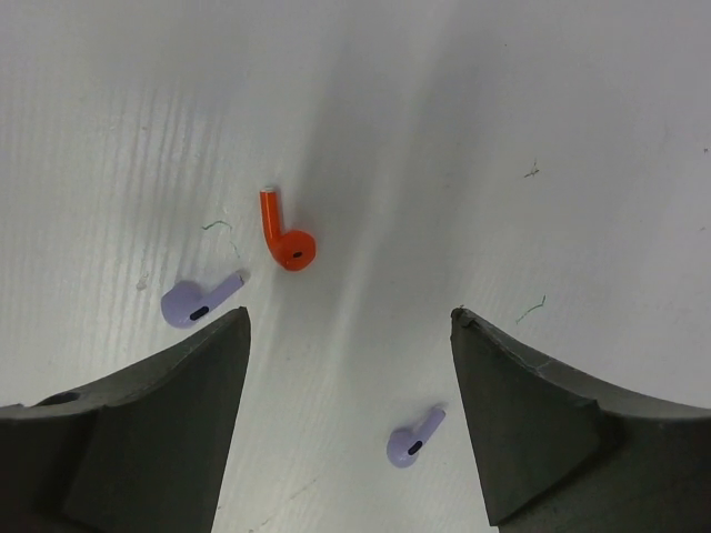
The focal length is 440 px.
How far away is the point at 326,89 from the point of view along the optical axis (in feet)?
0.505

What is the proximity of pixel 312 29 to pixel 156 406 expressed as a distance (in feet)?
0.426

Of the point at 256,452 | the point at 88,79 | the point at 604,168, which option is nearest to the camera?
the point at 88,79

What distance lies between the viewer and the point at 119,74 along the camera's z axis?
0.483 ft

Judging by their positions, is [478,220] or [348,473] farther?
[348,473]

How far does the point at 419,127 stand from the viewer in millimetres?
160

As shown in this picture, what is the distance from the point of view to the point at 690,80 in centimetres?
16.3

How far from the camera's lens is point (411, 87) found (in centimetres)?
15.6

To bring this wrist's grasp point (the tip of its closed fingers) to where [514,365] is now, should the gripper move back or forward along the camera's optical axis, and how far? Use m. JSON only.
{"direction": "back", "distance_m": 0.056}

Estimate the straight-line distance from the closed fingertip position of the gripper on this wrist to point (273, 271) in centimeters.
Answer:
4.1

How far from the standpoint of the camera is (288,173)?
0.161 m

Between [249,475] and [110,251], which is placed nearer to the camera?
[110,251]

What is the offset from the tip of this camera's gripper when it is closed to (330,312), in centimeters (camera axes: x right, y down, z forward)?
(-0.8, 0.2, 2.9)

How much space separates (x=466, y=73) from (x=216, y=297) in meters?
0.124

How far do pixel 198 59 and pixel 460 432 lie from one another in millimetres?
189

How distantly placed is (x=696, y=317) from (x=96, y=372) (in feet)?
0.864

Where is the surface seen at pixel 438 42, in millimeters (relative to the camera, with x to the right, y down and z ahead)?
(29, -80, 152)

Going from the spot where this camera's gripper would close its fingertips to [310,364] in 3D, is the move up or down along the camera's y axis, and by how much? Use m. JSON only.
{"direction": "down", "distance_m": 0.025}

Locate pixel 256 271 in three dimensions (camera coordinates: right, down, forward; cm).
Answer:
(-3.9, 0.1, 17.1)

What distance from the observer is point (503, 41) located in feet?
0.505

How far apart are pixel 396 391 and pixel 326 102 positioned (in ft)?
0.405

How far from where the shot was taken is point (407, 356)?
0.617 ft

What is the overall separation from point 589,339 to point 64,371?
0.226 m

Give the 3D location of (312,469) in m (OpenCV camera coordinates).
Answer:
(-0.020, 0.094, 0.201)

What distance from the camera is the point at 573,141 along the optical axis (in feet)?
0.546

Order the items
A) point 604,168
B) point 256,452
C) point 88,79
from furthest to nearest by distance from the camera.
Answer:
point 256,452
point 604,168
point 88,79

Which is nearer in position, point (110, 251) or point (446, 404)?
point (110, 251)
